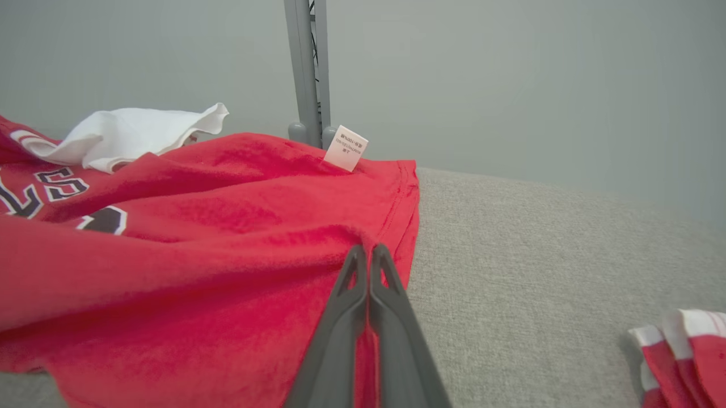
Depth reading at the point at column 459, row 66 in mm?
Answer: about 437 mm
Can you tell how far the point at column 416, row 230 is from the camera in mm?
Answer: about 187 mm
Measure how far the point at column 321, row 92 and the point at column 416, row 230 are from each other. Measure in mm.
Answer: about 418 mm
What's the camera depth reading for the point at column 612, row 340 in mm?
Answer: about 140 mm
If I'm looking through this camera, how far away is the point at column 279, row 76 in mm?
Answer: about 497 mm
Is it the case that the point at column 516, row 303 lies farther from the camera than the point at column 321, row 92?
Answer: no
